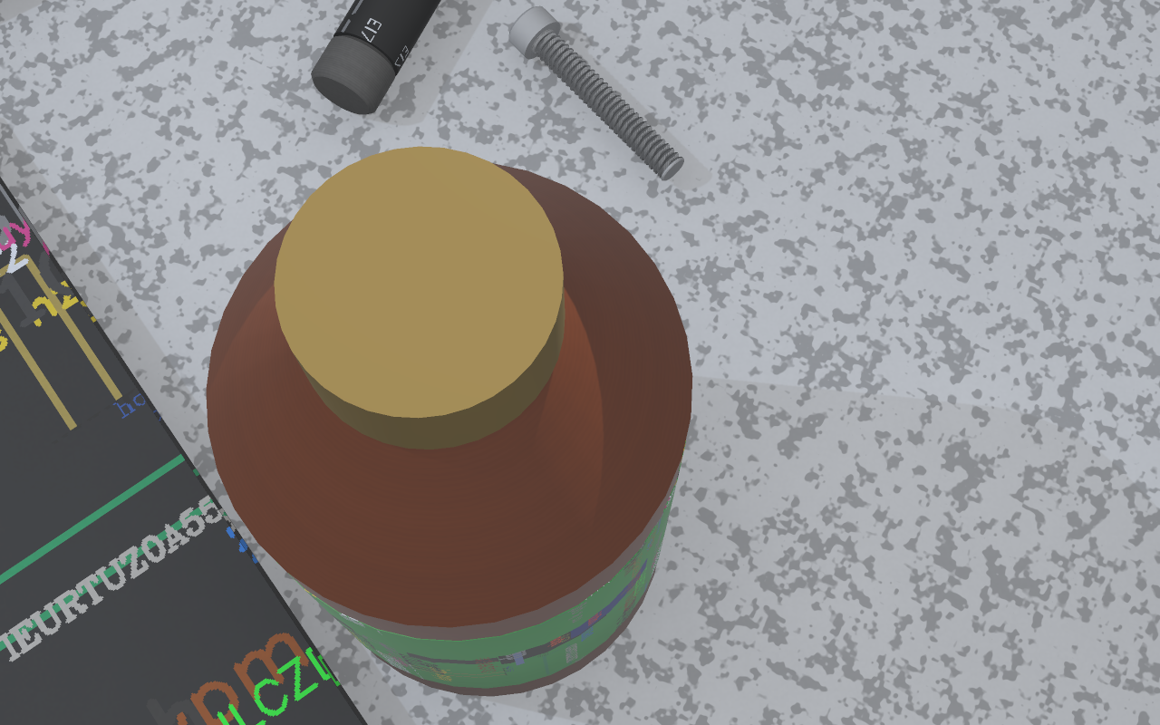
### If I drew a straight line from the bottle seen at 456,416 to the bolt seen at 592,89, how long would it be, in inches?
6.0 inches

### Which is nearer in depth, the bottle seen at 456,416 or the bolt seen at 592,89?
the bottle

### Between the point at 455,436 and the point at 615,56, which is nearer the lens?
the point at 455,436

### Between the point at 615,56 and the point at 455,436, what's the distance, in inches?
6.3 inches

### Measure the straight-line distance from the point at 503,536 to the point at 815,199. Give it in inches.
5.5 inches

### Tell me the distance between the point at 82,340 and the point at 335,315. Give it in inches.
5.3 inches

